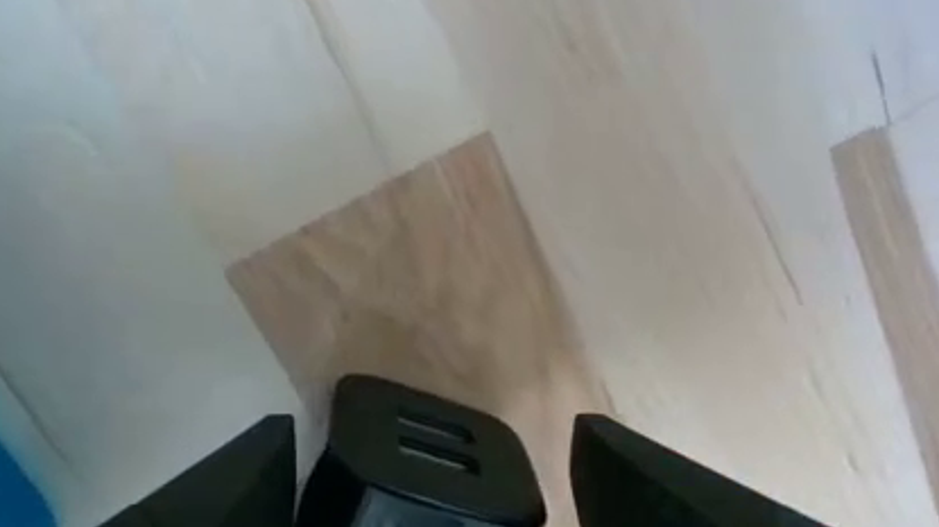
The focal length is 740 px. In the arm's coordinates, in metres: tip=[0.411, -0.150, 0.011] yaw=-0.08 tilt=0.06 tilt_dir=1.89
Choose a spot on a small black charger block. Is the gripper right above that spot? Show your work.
Small black charger block: at (421, 507)
Going straight down, the gripper lands at: (442, 448)
Gap right in the image ≈ -0.004 m
Gap up in the image ≈ 0.000 m
Image right, in the arm's axes = (cos(yaw), sin(yaw)) = (cos(-0.08), sin(-0.08)) = (0.997, -0.080)
Image up, in the arm's axes = (-sin(yaw), cos(yaw)) = (0.080, 0.997)
Move = gap right × image right + gap up × image up = -0.004 × (0.997, -0.080) + 0.000 × (0.080, 0.997) = (-0.004, 0.000) m
Target = tip + move = (0.411, -0.150) + (-0.004, 0.000) = (0.407, -0.150) m
Distance to move = √((-0.004)² + 0.000²) = 0.004 m
Lined up (within 0.02 m)? 0.004 < 0.02, so yes
